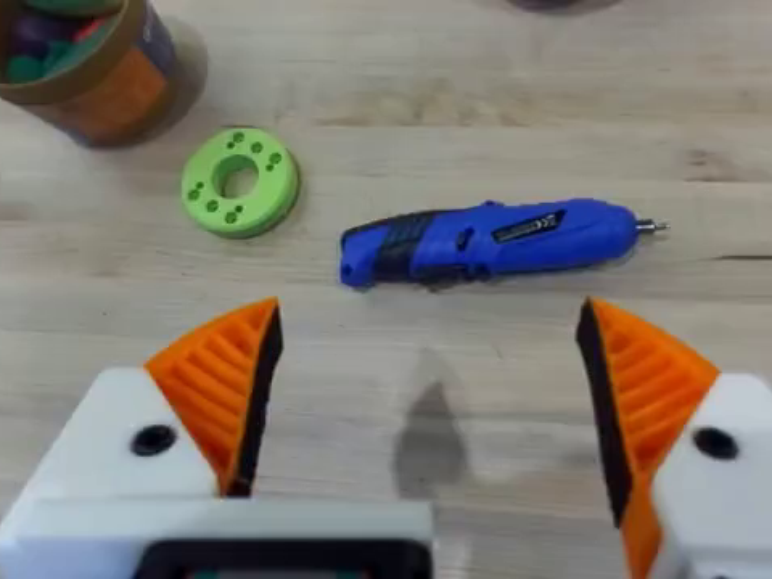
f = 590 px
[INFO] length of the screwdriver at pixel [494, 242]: 22 cm.
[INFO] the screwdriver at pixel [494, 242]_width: 5 cm.
